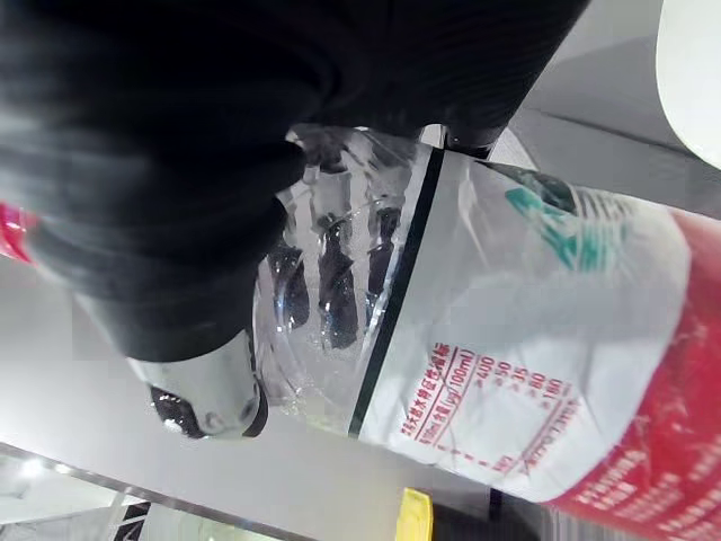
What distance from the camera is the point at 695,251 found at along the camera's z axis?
0.235 feet

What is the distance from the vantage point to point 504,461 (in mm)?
77

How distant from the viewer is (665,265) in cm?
7.0

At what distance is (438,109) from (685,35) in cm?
37.7

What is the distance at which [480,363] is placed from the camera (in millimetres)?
72

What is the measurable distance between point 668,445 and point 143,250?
101mm

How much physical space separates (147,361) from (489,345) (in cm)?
6.8

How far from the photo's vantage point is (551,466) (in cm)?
7.5

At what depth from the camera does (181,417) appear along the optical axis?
0.242 feet

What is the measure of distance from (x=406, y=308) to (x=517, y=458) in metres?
0.043

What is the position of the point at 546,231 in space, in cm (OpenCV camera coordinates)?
(4.2, -1.1, 7.2)

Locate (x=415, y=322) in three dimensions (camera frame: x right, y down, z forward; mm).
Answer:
(14, 8, 73)

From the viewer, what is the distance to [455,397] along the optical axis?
0.075 m

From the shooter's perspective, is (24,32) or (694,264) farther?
(694,264)

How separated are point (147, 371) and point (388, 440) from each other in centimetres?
5.6

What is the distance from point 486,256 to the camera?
0.070 m

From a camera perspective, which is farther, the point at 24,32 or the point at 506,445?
the point at 506,445

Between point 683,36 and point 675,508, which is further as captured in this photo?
point 683,36

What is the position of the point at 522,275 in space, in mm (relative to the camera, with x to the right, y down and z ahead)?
(35, -2, 69)

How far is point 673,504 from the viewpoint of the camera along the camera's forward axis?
69mm

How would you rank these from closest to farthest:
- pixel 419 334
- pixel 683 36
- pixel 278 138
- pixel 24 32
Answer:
pixel 24 32 < pixel 278 138 < pixel 419 334 < pixel 683 36

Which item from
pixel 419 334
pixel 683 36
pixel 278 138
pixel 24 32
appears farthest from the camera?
pixel 683 36

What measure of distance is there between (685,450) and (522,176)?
66mm
